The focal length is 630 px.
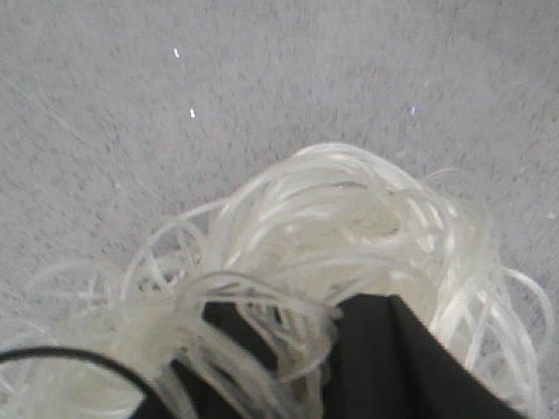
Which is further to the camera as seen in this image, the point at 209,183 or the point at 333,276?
the point at 209,183

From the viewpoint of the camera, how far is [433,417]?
0.08 meters

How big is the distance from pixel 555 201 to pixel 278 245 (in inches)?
12.18

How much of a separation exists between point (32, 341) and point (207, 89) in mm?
196

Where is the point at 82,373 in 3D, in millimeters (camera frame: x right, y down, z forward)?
(-66, 55, 216)

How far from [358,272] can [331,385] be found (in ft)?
0.19

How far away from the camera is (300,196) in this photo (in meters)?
0.16

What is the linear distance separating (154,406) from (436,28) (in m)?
0.44

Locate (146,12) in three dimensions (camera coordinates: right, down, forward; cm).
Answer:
(-9.8, -14.6, 46.8)

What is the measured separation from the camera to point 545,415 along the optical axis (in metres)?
0.35

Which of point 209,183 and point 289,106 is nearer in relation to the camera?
point 209,183

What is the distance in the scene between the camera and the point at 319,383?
0.10 m

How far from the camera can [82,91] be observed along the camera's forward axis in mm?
437

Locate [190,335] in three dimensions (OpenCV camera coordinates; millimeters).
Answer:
(-14, 20, 100)

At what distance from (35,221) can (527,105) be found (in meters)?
0.34

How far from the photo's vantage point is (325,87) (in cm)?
44.1

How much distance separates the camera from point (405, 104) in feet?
1.43

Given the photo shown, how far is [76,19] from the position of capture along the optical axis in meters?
0.46

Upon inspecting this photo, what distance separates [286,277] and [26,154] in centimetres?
31.4

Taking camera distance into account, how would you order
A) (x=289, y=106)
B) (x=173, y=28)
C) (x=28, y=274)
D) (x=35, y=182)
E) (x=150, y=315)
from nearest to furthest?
(x=150, y=315), (x=28, y=274), (x=35, y=182), (x=289, y=106), (x=173, y=28)

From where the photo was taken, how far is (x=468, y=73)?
45.0 centimetres

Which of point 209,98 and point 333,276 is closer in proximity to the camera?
point 333,276

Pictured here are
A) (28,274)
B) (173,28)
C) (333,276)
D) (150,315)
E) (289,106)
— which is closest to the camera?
(150,315)
